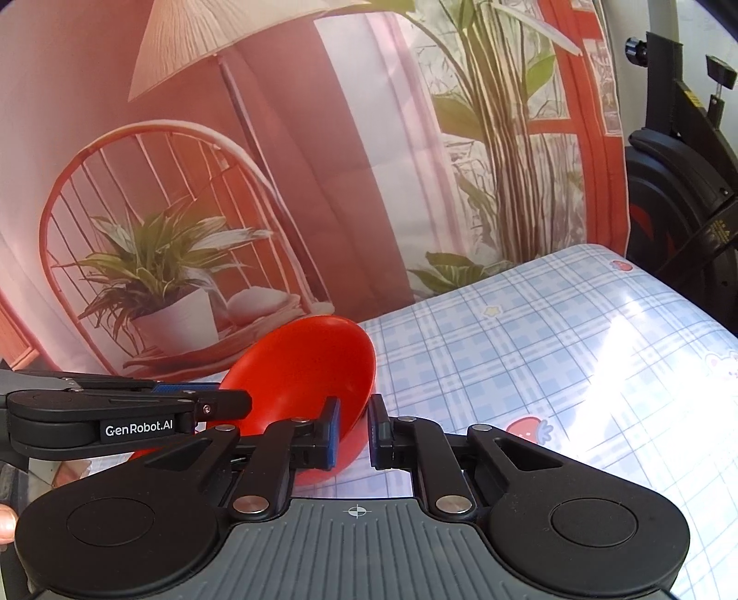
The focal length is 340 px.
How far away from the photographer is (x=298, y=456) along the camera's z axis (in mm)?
89

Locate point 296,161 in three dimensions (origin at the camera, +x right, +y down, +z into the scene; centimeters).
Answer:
(-6.6, -18.7, 36.8)

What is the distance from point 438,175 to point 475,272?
15.4 centimetres

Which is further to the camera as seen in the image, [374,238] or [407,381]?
[374,238]

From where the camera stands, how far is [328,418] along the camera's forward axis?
4.23 inches

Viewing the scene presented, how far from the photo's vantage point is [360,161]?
1.238ft

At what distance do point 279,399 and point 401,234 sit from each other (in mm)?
300

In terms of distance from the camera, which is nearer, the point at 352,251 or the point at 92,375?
the point at 92,375

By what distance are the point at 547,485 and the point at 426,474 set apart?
0.086 ft

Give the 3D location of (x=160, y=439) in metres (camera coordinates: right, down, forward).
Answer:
(-0.085, 0.052, 0.130)

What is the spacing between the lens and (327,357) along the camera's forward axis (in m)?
0.200

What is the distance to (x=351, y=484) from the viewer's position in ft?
0.721

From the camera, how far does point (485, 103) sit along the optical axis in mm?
332

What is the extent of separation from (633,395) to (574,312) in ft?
0.334

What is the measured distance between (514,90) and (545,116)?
5.8cm

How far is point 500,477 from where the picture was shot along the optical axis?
64 millimetres

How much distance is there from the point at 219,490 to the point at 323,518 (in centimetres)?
2.8

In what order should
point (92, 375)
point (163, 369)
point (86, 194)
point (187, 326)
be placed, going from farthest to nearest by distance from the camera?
point (163, 369) → point (187, 326) → point (86, 194) → point (92, 375)

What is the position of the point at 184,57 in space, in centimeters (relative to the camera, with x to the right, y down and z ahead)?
(-18.8, -29.6, 26.6)

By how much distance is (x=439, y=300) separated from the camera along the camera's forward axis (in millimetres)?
353

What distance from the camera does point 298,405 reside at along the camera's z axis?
0.208 meters

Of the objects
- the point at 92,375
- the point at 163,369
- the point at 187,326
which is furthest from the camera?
the point at 163,369
